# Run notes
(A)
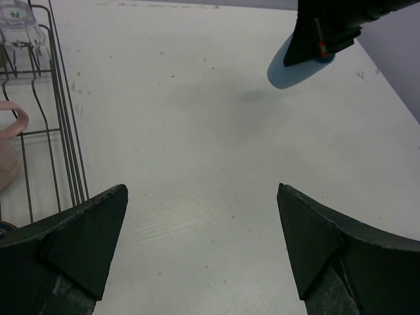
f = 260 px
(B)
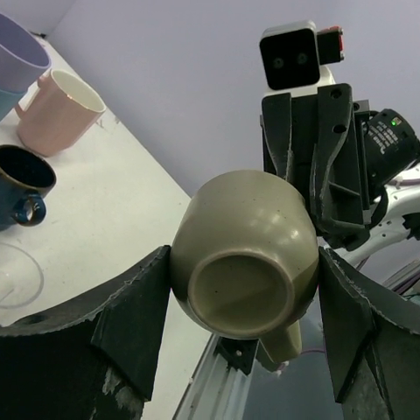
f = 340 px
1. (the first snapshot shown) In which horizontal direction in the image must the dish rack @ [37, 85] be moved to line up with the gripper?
right
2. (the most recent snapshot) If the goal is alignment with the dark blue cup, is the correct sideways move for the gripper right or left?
left
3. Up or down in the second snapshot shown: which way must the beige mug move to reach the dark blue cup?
up
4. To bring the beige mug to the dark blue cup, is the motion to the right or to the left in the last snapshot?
left
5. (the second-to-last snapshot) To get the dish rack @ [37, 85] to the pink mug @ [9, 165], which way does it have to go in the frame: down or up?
down
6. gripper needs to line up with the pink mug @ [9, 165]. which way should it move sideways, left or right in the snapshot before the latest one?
left
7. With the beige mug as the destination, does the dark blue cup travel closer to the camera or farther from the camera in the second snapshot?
closer
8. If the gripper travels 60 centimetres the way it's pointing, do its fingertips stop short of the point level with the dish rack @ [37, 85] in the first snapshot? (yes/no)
no
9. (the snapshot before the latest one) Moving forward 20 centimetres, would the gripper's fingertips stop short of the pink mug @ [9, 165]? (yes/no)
no
